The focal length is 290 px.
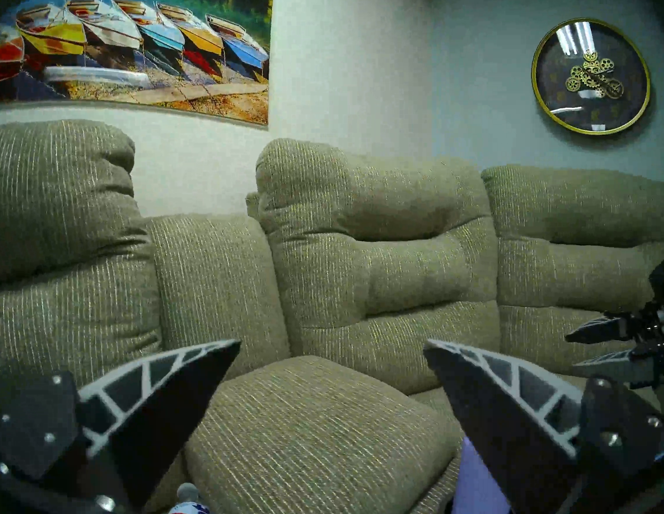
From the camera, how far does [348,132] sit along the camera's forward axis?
4.110ft

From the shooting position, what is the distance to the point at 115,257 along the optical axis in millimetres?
411

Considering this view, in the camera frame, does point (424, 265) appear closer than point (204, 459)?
No

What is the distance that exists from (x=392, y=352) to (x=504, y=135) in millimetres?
1304

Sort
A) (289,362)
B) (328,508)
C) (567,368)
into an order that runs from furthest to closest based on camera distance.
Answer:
(567,368), (289,362), (328,508)

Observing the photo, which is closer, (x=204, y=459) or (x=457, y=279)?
(x=204, y=459)

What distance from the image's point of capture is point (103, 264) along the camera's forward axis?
15.58 inches

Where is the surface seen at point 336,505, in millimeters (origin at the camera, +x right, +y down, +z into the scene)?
(5, 254, 253)

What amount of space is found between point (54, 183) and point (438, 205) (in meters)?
0.854

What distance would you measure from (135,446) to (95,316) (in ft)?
1.394

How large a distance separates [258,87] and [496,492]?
1.188m

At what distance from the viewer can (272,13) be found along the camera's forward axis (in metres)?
0.932

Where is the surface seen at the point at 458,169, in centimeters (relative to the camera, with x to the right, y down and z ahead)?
(40.2, -27.9, 88.1)

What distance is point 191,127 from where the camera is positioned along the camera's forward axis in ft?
2.705

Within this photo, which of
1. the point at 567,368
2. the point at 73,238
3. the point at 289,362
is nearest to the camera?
the point at 73,238

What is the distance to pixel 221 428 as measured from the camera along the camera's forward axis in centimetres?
36.1

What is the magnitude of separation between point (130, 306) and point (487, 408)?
1.607 feet

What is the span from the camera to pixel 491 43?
4.328 ft

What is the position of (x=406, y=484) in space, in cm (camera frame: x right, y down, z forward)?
(8.9, 27.1, 29.8)

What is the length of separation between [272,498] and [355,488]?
3.49 inches

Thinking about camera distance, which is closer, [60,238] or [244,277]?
[60,238]

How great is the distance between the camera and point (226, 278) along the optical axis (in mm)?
614

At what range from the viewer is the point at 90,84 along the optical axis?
0.617m
